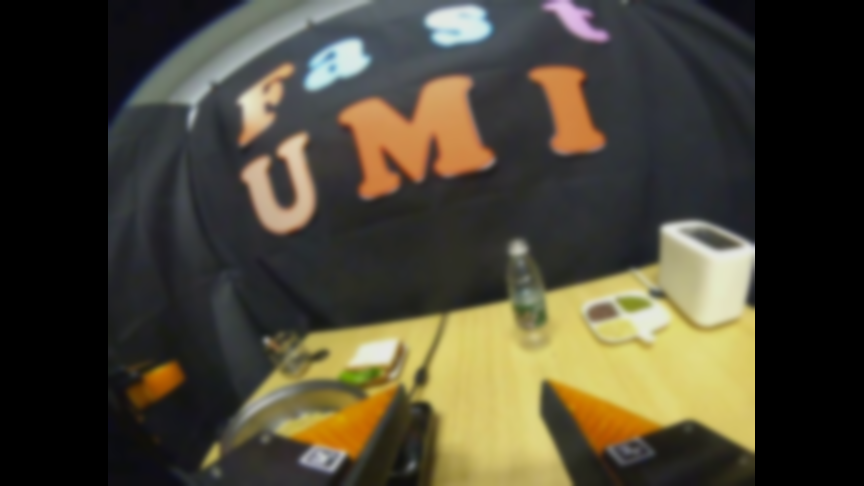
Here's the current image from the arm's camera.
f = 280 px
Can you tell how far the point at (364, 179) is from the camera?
About 693 mm
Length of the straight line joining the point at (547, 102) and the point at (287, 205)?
About 811 mm
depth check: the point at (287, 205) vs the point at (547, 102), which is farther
The point at (287, 205)
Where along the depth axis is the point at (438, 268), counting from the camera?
About 724 mm
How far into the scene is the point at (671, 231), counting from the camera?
About 365 mm
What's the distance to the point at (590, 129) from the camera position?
About 586 mm
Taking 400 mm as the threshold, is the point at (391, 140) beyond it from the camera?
Yep
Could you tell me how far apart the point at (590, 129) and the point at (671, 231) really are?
About 398 mm
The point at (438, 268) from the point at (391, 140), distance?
About 404 mm
